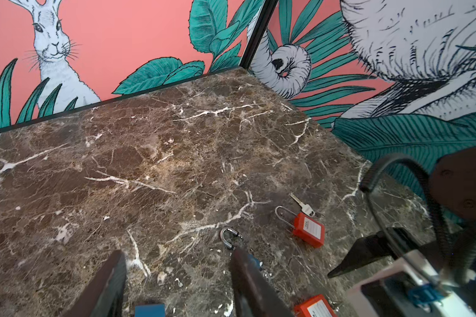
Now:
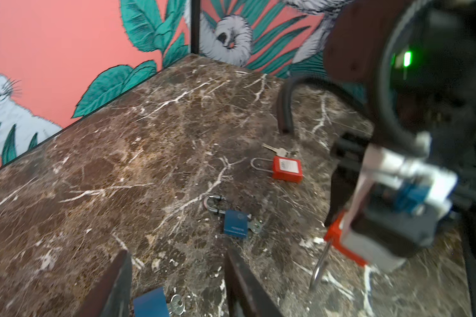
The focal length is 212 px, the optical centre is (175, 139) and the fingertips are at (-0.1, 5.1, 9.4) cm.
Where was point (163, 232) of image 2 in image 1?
[175, 247]
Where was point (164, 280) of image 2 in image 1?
[166, 296]
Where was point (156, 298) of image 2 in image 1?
[156, 312]
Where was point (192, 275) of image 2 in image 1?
[193, 302]
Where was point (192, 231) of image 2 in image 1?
[203, 257]
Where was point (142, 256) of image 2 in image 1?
[151, 264]
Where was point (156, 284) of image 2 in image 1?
[157, 297]
